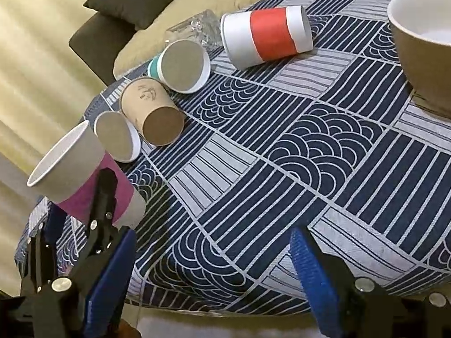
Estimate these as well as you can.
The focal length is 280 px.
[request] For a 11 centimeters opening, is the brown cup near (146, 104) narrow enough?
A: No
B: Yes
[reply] B
